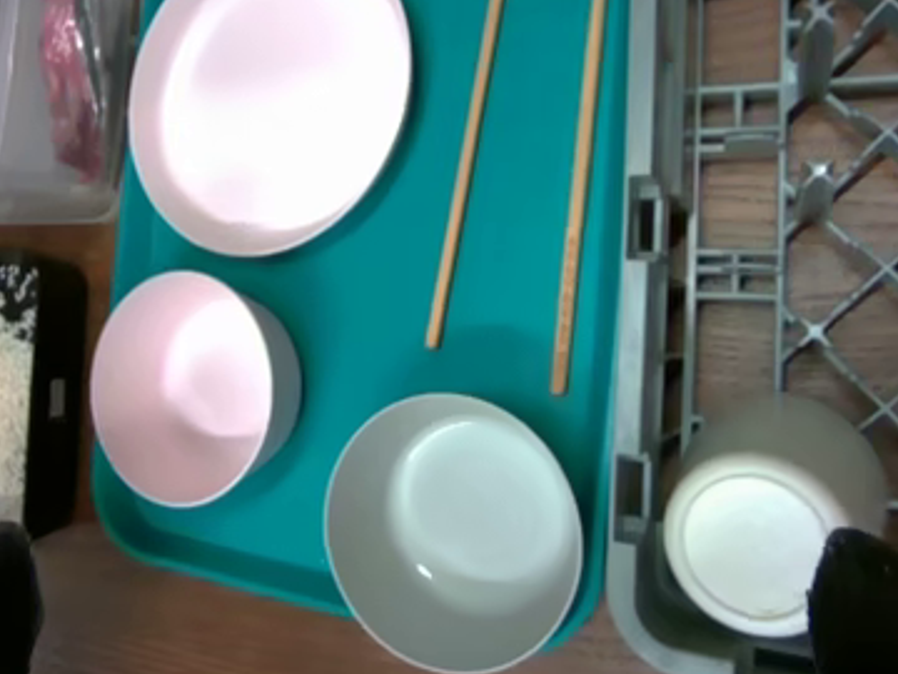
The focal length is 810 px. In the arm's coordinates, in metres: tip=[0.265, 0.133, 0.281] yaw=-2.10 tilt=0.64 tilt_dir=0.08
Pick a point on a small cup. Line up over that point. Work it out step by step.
Small cup: pixel (767, 527)
Going straight down, the gripper lands at: (652, 420)
Gap right in the image ≈ 0.036 m
Gap up in the image ≈ -0.029 m
Image right, in the arm's axes = (cos(yaw), sin(yaw)) = (cos(-2.10), sin(-2.10)) = (-0.505, -0.863)
Image up, in the arm's axes = (-sin(yaw), cos(yaw)) = (0.863, -0.505)
Move = gap right × image right + gap up × image up = 0.036 × (-0.505, -0.863) + (-0.029) × (0.863, -0.505) = (-0.043, -0.016) m
Goal = tip + move = (0.265, 0.133) + (-0.043, -0.016) = (0.222, 0.117) m
Length of the move = √((-0.043)² + (-0.016)²) = 0.046 m
Already lined up (within 0.02 m)? 0.046 ≥ 0.02, so no
